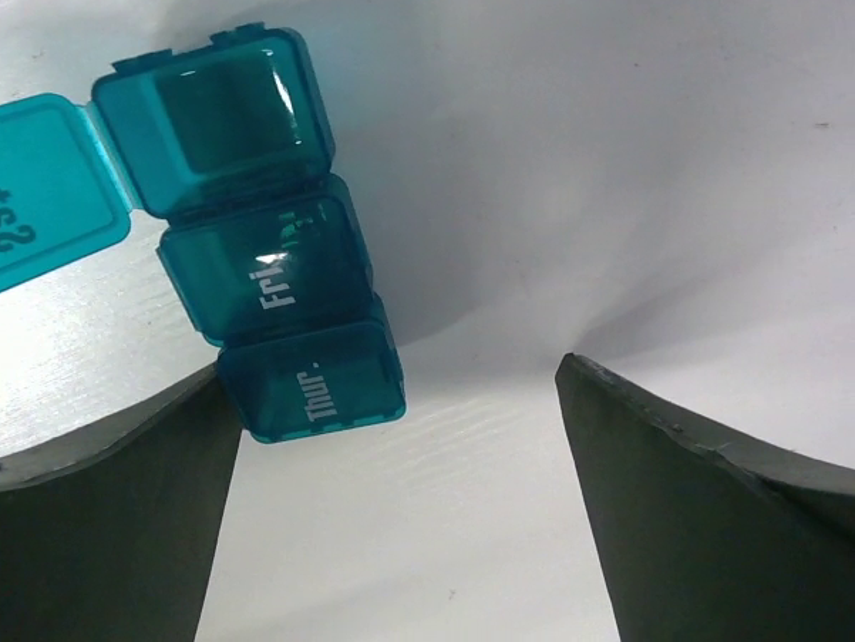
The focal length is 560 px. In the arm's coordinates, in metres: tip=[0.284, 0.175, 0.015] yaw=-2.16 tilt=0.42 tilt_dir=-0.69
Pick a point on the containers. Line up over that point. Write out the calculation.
Containers: at (279, 315)
Spot straight below the gripper: (401, 363)
Offset right in the image ≈ -0.025 m
Offset up in the image ≈ 0.029 m
Image right, in the arm's axes = (cos(yaw), sin(yaw)) = (cos(-2.16), sin(-2.16)) = (-0.556, -0.831)
Image up, in the arm's axes = (-sin(yaw), cos(yaw)) = (0.831, -0.556)
Move = offset right · image right + offset up · image up = -0.025 · (-0.556, -0.831) + 0.029 · (0.831, -0.556) = (0.038, 0.005) m
Goal = tip + move = (0.284, 0.175) + (0.038, 0.005) = (0.322, 0.180) m
Distance to move = √(0.038² + 0.005²) = 0.038 m
Lined up to begin with (within 0.02 m)? 0.038 ≥ 0.02, so no
